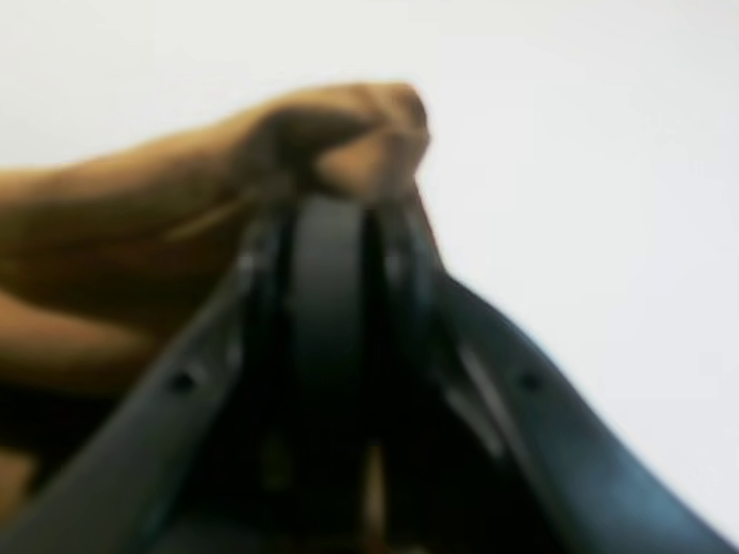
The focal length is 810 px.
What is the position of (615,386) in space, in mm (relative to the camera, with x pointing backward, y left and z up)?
(-273, -82, -37)

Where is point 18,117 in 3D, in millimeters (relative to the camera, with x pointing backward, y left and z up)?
(-290, 126, 57)

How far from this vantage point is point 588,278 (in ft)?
1.035

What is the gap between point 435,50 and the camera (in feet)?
1.412

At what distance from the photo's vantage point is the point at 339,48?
15.81 inches

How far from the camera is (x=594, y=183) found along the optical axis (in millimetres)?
372

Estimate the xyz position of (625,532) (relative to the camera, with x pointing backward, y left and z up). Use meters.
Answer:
(-0.063, -0.020, -0.020)

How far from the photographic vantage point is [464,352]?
0.087 m

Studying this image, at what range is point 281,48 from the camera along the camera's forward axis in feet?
1.261

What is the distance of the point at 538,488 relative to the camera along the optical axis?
0.221 feet

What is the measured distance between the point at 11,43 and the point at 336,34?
6.15 inches

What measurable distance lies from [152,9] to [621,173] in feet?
0.757

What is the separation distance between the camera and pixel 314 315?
9.7 centimetres

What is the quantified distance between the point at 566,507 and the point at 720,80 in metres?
0.512

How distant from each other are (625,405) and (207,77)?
8.40 inches

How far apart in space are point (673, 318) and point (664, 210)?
78 millimetres

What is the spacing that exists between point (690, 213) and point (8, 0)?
316 mm

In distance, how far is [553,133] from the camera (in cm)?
39.8
